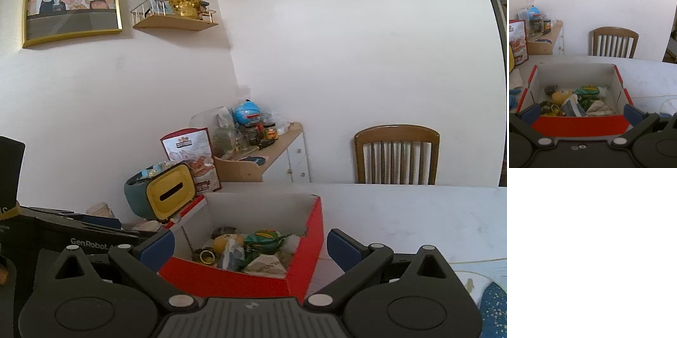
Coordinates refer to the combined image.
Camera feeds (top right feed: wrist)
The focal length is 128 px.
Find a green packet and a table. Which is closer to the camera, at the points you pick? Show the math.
Green packet: pixel (587, 90), depth ~ 39.5 cm
Table: pixel (654, 76), depth ~ 58.4 cm
Compare the depths: 39.5 < 58.4
Closer: green packet
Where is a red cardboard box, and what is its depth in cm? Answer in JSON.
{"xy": [579, 125], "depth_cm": 28.0}
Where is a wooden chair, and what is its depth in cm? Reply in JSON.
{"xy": [616, 32], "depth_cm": 115.5}
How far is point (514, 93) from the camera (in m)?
0.43
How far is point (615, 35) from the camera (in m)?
1.17
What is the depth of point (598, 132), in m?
0.31
